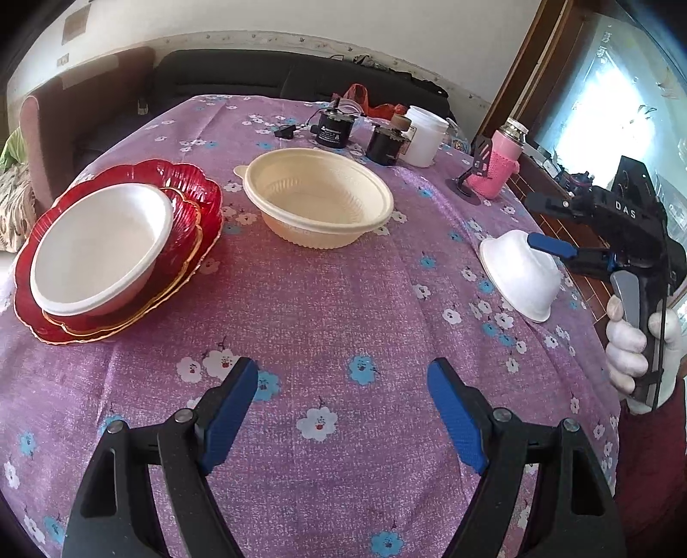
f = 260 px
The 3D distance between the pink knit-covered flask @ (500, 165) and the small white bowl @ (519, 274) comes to 285 mm.
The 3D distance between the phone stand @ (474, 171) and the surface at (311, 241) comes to 370 mm.
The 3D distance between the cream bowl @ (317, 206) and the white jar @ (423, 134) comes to 285 mm.
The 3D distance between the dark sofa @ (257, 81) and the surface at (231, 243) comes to 1382 mm.
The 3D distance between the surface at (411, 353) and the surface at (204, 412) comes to 166 mm.
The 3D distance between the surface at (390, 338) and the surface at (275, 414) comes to 108 mm.
